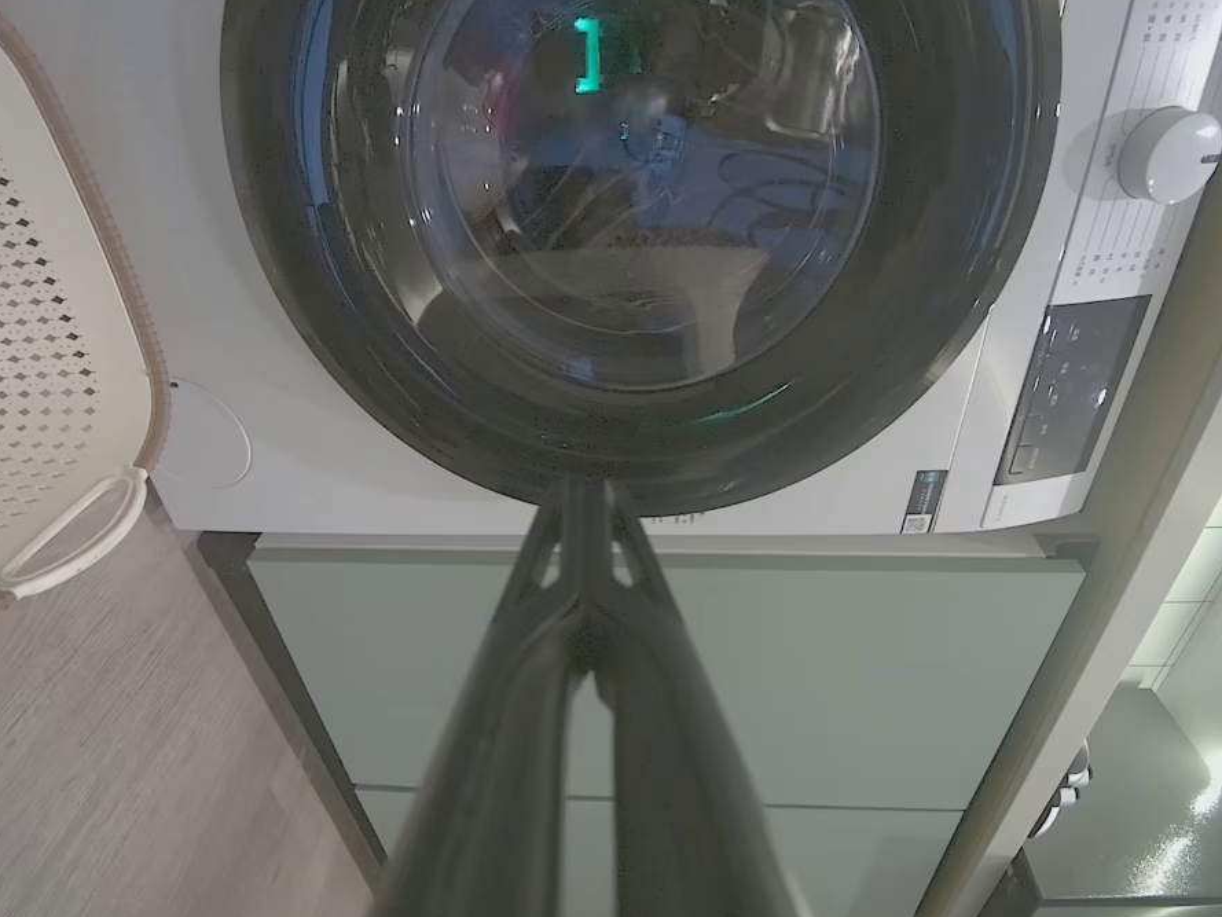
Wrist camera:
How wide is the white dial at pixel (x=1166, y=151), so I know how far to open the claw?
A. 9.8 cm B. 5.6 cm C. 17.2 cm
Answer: B
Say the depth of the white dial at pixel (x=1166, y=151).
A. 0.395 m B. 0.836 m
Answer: A
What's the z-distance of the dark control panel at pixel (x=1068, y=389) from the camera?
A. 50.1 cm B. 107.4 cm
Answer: A
